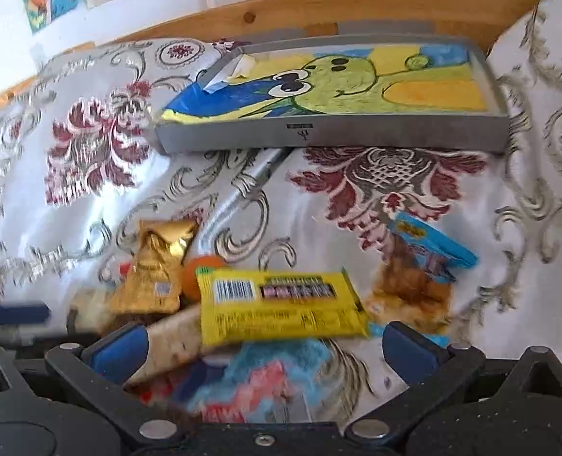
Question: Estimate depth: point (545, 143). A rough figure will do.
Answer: 25 cm

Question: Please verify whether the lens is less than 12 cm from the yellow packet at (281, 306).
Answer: no

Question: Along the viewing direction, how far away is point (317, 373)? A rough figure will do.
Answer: 21 cm

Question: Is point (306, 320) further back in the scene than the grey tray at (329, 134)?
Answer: no

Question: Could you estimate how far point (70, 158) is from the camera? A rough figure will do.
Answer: 39 cm

